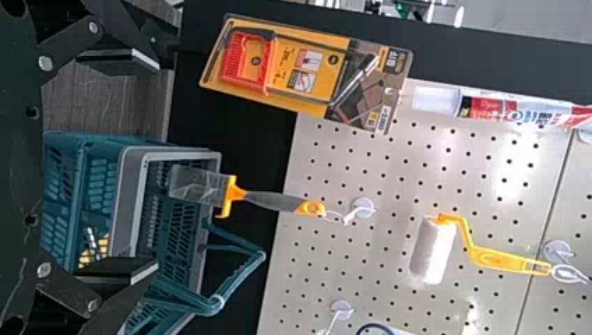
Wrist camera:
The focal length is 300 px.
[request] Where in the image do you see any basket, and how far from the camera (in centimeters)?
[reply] (124,210), 33 cm
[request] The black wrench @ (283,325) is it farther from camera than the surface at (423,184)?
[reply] I'd need a view that shows the black wrench, and this one doesn't.
